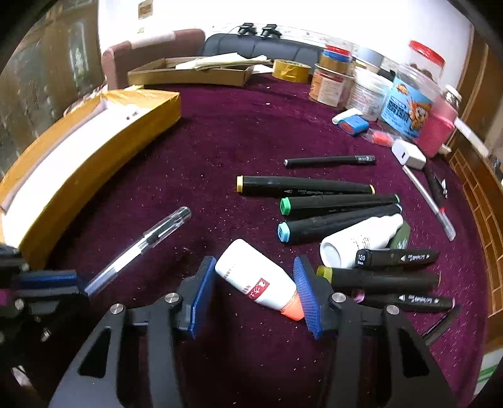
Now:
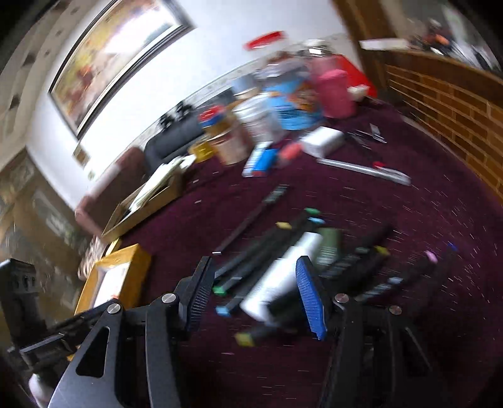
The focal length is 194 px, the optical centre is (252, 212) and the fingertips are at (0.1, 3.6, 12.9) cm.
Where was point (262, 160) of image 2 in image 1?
[357, 123]
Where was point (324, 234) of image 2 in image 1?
[404, 226]
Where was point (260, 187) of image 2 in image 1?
[344, 140]
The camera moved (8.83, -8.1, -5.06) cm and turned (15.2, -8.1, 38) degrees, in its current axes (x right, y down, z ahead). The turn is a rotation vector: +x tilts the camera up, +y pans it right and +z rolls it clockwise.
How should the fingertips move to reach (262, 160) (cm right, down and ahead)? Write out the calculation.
Same point in image 1: (357, 123)
Lens distortion: large, but it mostly cancels out here
Without the rotation = (357, 123) rotated by (-15.2, 8.1, -38) degrees = (319, 123)
Shift in x = 319 − 262 = 57 px
Pixels from centre = 319 − 252 = 67 px
Depth = (focal length × move right − pixels from centre × move ahead) ÷ shift = (194 × 8.83 − 67 × (-5.06)) ÷ 57 = (1713.02 − (-339.02)) ÷ 57 = 2052.04 ÷ 57 = 36.0 cm
Right of the camera ≈ 1.9 cm
Down from the camera ≈ -9.9 cm
From the fingertips = (right, down, depth) − fingertips = (1.9, -9.9, 36.0) − (0.1, 3.6, 12.9) = (1.8, -13.5, 23.1) cm
Between the fingers? no
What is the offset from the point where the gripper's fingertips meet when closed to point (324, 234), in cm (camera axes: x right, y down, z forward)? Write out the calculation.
Same point in image 1: (404, 226)
Lens distortion: too large to triangulate
Depth ≈ 18.9 cm
Right of the camera ≈ 7.4 cm
Down from the camera ≈ 2.3 cm
From the fingertips = (right, down, depth) − fingertips = (7.4, 2.3, 18.9) − (0.1, 3.6, 12.9) = (7.3, -1.3, 6.0) cm
Between the fingers? no
